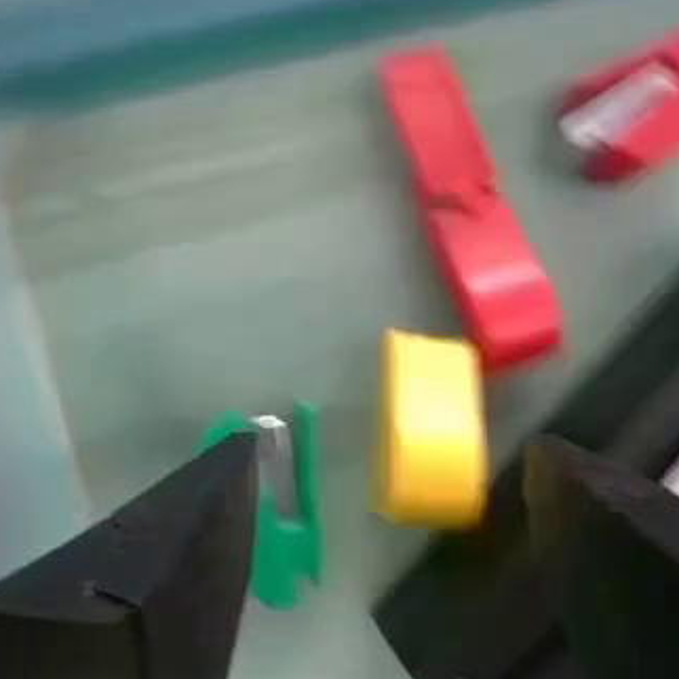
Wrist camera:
Would a gripper moving from the black stapler at pixel (665, 427) to the yellow stapler at pixel (429, 427) need to go leftward in the frame? -> yes
If the camera had to dodge the long red stapler at pixel (464, 209), which way should it dodge, left or right? -> left
After rotating the picture half a turn, is the yellow stapler at pixel (429, 427) on the right or left of the black stapler at pixel (665, 427)? -> right
